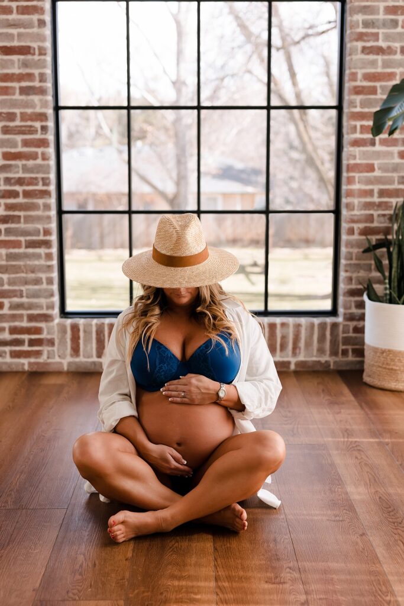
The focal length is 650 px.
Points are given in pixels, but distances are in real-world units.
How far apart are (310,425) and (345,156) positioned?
6.23ft

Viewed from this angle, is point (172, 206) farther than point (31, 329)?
Yes

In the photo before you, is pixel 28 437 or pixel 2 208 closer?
pixel 28 437

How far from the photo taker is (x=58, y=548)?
235cm

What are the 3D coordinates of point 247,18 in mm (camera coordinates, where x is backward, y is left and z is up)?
(-6527, -456, 2851)

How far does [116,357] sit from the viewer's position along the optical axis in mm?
2617

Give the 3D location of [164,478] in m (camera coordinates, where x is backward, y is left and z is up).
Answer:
(-2.54, 0.15, -0.68)

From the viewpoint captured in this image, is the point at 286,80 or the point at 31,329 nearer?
the point at 31,329

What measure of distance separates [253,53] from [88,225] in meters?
2.67

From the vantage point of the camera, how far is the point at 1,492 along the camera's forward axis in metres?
2.78

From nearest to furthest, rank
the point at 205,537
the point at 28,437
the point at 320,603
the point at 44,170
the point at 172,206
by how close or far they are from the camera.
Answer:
the point at 320,603
the point at 205,537
the point at 28,437
the point at 44,170
the point at 172,206

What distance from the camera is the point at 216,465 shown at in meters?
2.39

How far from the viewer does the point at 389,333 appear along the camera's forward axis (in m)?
4.08

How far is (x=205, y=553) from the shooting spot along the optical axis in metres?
2.31

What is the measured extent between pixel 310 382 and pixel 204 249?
2.01 m

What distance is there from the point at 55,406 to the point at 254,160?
14.1 feet

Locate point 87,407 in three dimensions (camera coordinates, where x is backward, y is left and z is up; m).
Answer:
(-3.83, 0.67, -0.61)

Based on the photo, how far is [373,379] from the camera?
4.20 metres

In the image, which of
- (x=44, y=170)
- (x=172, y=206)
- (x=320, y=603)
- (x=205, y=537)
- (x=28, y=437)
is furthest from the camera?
(x=172, y=206)

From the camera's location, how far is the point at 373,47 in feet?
14.0

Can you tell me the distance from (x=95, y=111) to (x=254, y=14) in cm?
187

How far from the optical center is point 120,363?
2617 millimetres

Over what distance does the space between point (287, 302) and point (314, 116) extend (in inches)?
87.1
